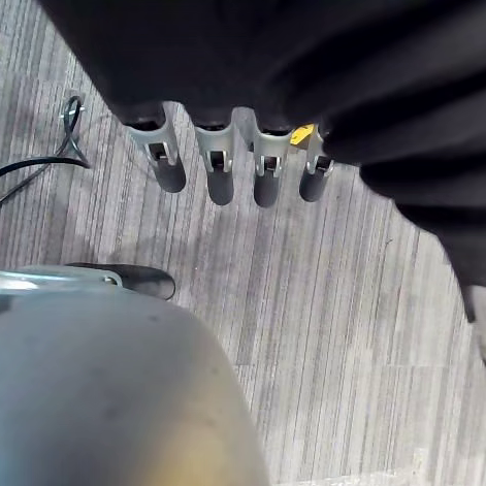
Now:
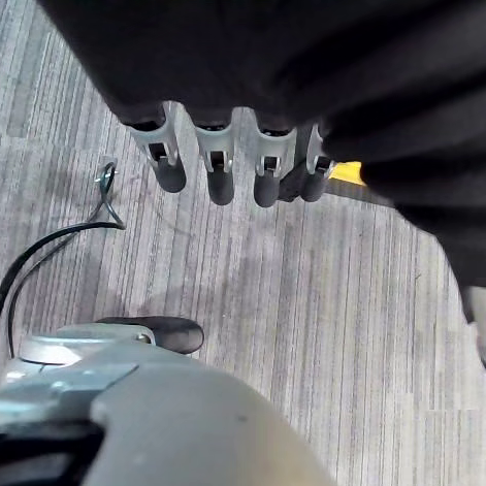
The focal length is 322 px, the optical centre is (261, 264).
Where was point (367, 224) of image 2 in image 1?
[345, 186]
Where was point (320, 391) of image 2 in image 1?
[286, 344]
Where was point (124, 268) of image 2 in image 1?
[92, 213]
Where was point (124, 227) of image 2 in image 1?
[92, 168]
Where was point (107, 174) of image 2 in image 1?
[72, 110]
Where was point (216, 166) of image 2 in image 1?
on the gripper
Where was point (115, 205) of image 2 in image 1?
[82, 145]
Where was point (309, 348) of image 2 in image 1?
[278, 303]
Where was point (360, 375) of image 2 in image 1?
[325, 330]
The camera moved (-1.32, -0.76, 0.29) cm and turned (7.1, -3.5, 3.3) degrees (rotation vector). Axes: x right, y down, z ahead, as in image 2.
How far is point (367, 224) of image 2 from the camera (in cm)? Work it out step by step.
In image 1: (345, 186)
Lens distortion: small
With the camera's turn undone = (345, 186) rotated by (-7.1, 3.5, -3.3) degrees = (361, 221)
Shift in x = 361 - 367 = -6 px, too small to triangulate
Estimated depth: about 71.1 cm
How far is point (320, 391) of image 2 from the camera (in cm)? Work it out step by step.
In image 1: (286, 344)
Lens distortion: small
With the camera's turn undone = (286, 344) rotated by (-7.1, 3.5, -3.3) degrees = (313, 386)
Shift in x = 313 - 320 = -7 px, too small to triangulate
Estimated depth: about 65.5 cm
